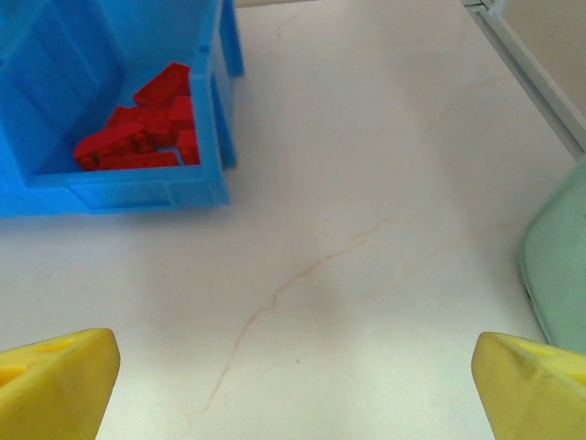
nearer the camera, the point at (239,16) or the red legos at (142,128): the red legos at (142,128)
sensor-to-point at (143,171) distance: 25.5cm
Euclidean the red legos at (142,128)–the point at (239,16): 26.0cm
distance camera to the point at (39,423): 6.8cm
how much farther the point at (412,47) is than the point at (581,191): 21.7cm
distance camera to the point at (96,242): 29.0cm
Distance (the point at (143,171), the point at (410,221)): 20.5cm
